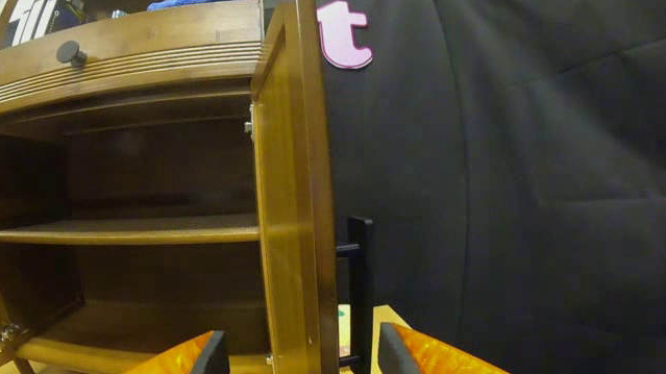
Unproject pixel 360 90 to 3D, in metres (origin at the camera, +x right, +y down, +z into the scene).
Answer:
(0.089, -0.338, 0.993)

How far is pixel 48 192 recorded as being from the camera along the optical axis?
1.848 ft

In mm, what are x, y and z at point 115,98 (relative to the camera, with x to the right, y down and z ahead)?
(-309, -148, 392)

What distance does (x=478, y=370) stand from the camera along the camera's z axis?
0.09 meters

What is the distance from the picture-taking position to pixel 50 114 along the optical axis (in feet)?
1.24

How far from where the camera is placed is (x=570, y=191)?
702mm

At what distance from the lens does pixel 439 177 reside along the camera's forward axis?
3.356 feet

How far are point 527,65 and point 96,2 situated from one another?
1.30 meters

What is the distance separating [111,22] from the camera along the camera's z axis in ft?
1.24

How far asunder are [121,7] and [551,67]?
48.12 inches

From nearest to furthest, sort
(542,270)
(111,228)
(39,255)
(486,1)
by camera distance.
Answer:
(111,228) → (39,255) → (542,270) → (486,1)

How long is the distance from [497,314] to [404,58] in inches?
38.02

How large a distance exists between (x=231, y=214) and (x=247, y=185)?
8.1 cm

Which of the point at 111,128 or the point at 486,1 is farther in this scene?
the point at 486,1

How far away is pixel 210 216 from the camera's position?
0.64 meters

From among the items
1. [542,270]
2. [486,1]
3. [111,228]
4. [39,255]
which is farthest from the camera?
[486,1]

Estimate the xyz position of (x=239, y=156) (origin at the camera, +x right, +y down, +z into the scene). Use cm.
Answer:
(-20.3, -7.5, 70.5)

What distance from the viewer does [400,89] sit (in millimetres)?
1012

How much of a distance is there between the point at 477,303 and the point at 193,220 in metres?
0.90

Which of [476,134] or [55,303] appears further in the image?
[476,134]

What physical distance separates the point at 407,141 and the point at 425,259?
1.397ft

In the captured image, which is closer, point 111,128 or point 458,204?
point 111,128

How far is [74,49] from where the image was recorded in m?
0.33
